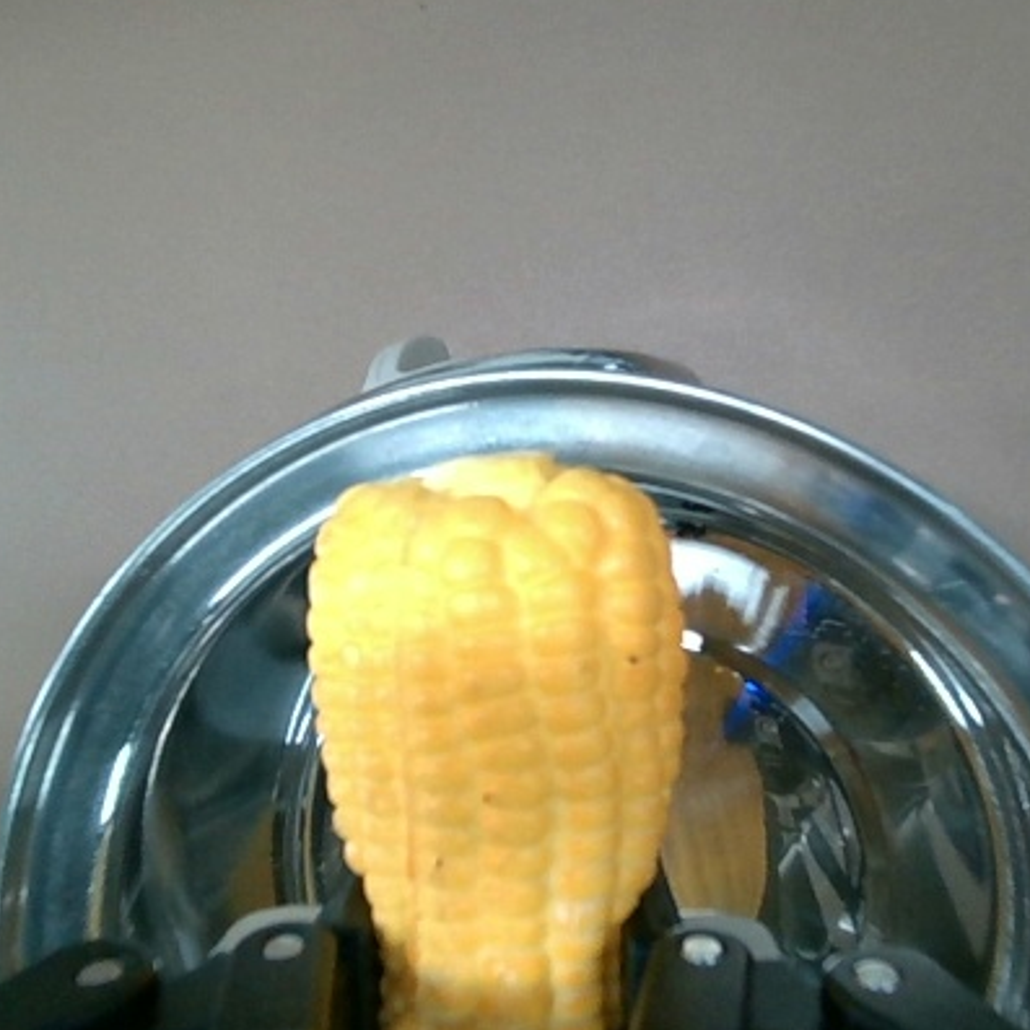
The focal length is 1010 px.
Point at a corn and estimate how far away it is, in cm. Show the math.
Location: (502, 714)
Edges: (328, 790), (673, 790)
Size in pixels = 673 - 328 = 345 px
True size ≈ 4.2 cm
Distance = focal length * true size / size in pixels = 1010 * 4.2 / 345 = 12.3 cm
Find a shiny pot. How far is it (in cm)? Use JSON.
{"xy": [1000, 631], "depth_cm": 15.4}
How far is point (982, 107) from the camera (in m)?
0.296
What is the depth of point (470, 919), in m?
0.120
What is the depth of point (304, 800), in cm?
17.7
